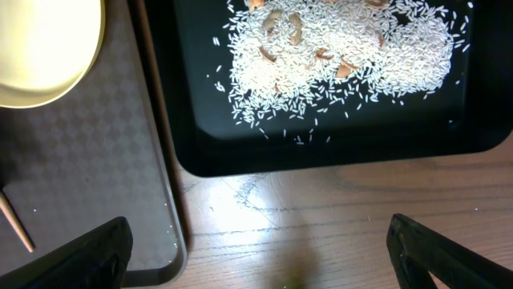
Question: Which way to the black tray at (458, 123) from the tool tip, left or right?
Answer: right

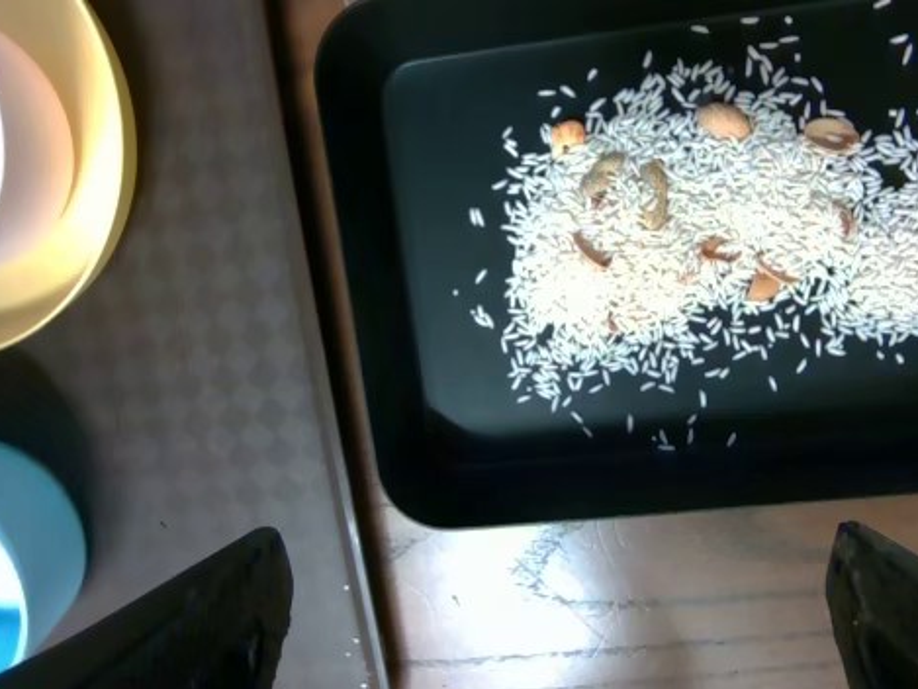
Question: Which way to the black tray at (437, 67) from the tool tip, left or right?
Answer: left

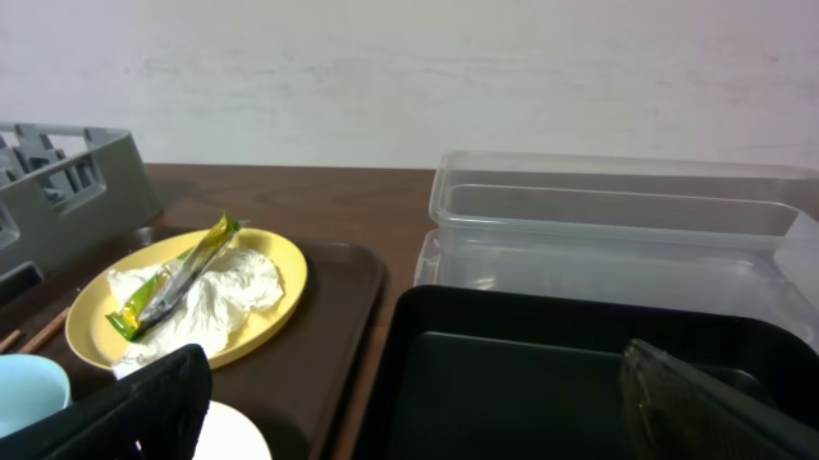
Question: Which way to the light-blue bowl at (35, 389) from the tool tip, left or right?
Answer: left

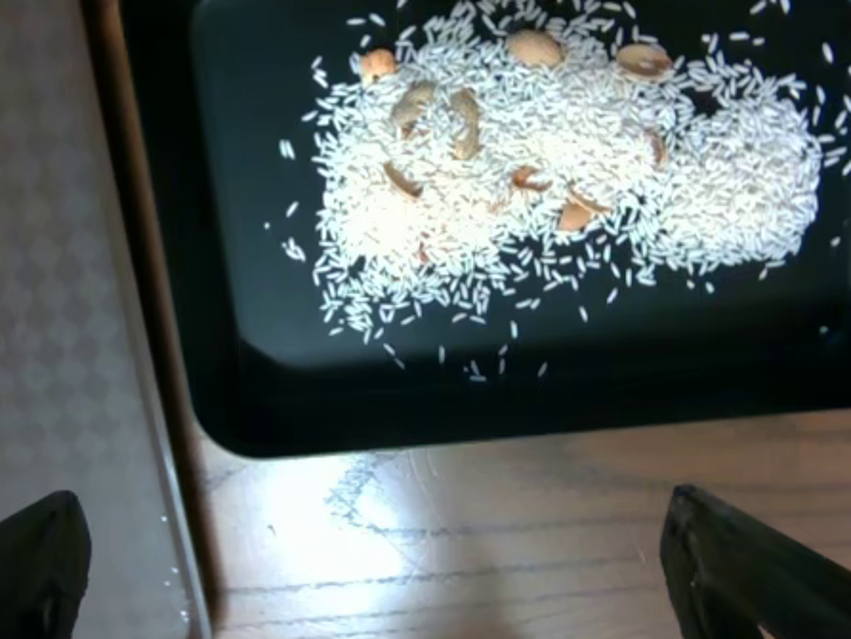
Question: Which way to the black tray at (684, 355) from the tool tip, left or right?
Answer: right

